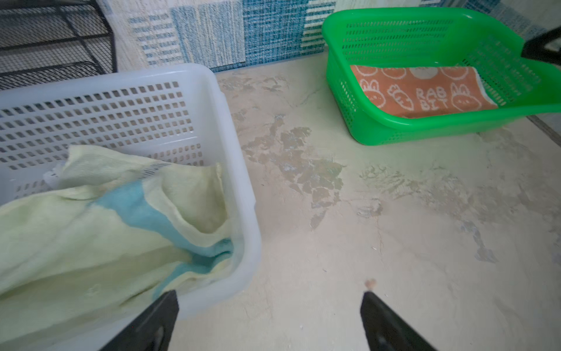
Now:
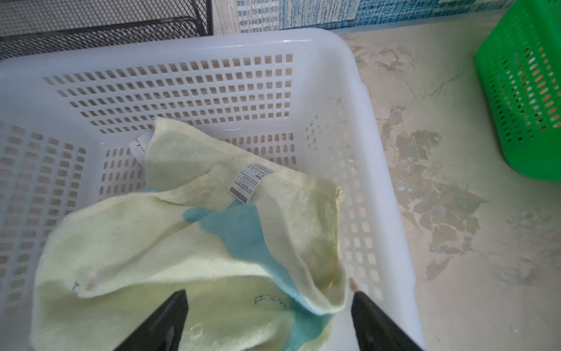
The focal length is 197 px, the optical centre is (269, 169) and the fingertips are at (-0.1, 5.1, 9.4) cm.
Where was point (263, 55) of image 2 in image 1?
[154, 83]
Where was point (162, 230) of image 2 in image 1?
[66, 223]
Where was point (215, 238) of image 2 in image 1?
[111, 212]
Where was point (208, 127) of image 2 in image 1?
[123, 149]
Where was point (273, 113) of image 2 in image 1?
[179, 129]
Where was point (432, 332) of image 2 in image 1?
[320, 266]
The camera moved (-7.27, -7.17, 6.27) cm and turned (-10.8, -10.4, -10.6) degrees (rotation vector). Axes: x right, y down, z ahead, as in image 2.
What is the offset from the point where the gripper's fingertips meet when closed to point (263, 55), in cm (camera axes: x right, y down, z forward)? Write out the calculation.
Match in image 1: (154, 83)
Lens distortion: small
Without the rotation = (154, 83) rotated by (10.8, 10.4, 10.6) degrees = (209, 26)
Disparity in x = 209 - 263 = -54 px
Pixels from centre = 209 - 269 = -60 px
Depth = (focal length * move right - pixels from centre * move ahead) / disparity = (197 * (-7.27) - (-60) * 6.27) / (-54) = (-1432.19 - (-376.2)) / (-54) = -1055.99 / (-54) = 19.6 cm
Right of the camera ≈ -0.6 cm
Down from the camera ≈ -10.6 cm
Offset = (right, down, depth) - fingertips = (-0.6, -10.6, 19.6) - (-0.1, 5.1, 9.4) = (-0.5, -15.7, 10.2) cm
Between the fingers? no
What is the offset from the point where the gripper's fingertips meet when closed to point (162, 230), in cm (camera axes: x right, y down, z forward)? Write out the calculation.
Match in image 1: (66, 223)
Lens distortion: small
Without the rotation = (66, 223) rotated by (10.8, 10.4, 10.6) degrees = (129, 151)
Disparity in y = 151 - 230 = -79 px
Pixels from centre = 151 - 169 = -18 px
Depth = (focal length * move down - pixels from centre * move ahead) / disparity = (197 * (-7.17) - (-18) * 6.27) / (-79) = (-1412.49 - (-112.86)) / (-79) = -1299.63 / (-79) = 16.5 cm
Right of the camera ≈ -9.0 cm
Down from the camera ≈ 4.8 cm
Offset = (right, down, depth) - fingertips = (-9.0, 4.8, 16.5) - (-0.1, 5.1, 9.4) = (-8.9, -0.3, 7.1) cm
Between the fingers? no
